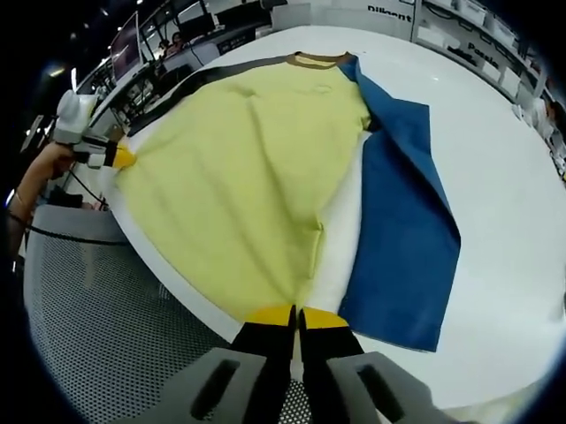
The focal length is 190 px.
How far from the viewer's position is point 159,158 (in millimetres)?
211

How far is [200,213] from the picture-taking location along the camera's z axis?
6.31 inches

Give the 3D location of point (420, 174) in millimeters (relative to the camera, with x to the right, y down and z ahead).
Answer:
(114, -42, 136)

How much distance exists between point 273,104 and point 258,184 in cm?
12.6

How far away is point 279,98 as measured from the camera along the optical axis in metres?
0.211

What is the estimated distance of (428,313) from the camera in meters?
0.101

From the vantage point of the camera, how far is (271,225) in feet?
0.477

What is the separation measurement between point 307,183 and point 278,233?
0.047 metres

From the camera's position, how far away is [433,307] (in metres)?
0.101

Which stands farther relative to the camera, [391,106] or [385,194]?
[391,106]

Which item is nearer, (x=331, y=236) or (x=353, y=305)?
(x=353, y=305)

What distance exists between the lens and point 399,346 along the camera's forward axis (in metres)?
0.096

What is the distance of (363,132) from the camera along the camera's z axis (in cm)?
17.4

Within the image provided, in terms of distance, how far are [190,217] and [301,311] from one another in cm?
13.2

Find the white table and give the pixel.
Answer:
(503, 265)

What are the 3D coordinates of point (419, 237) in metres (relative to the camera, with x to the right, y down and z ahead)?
(0.100, 0.013, 0.124)

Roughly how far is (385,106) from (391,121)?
1.58 inches

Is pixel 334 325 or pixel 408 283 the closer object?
pixel 334 325
